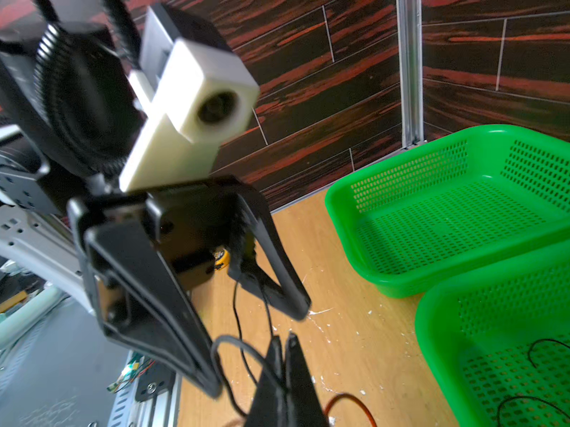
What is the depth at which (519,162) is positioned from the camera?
440mm

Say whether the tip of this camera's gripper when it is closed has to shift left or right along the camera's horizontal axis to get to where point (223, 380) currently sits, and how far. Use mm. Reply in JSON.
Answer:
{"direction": "left", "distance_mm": 22}

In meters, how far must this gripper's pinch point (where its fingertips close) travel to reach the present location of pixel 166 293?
0.052

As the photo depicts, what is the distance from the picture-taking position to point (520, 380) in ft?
0.900

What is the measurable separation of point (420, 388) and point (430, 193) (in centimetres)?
35.9

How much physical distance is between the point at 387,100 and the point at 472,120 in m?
0.222

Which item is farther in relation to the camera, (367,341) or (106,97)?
(367,341)

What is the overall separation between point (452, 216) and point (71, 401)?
81.1 centimetres

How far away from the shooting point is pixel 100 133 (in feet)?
0.503

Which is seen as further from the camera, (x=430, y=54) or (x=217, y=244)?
(x=430, y=54)

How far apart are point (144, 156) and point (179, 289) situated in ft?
0.208

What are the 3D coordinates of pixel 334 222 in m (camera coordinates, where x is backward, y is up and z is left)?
(-0.433, -0.015, -0.090)

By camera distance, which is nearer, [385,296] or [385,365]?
[385,365]

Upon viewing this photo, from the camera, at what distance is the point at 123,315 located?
125mm

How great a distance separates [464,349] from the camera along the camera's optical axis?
311 mm

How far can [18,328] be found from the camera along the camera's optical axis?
0.671 metres

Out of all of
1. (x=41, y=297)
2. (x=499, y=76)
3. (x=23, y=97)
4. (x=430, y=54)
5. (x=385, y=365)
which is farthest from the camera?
(x=41, y=297)

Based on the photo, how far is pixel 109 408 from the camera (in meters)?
0.427

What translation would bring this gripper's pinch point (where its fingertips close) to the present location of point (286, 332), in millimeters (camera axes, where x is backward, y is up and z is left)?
(-326, -146, -5)

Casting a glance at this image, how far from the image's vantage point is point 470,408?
0.208 m

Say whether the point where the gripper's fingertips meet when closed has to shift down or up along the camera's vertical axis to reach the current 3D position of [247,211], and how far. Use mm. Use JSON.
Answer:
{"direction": "up", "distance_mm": 50}

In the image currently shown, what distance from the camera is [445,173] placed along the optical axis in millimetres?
515

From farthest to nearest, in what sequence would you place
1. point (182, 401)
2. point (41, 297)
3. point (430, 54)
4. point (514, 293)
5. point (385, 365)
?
1. point (41, 297)
2. point (430, 54)
3. point (182, 401)
4. point (385, 365)
5. point (514, 293)

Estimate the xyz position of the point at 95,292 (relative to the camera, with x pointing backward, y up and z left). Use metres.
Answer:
(-0.116, -0.036, 0.093)

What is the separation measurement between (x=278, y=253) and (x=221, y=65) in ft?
0.309

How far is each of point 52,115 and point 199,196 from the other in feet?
0.313

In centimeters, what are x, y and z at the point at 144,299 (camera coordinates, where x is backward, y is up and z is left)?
(-10.5, -3.5, 6.2)
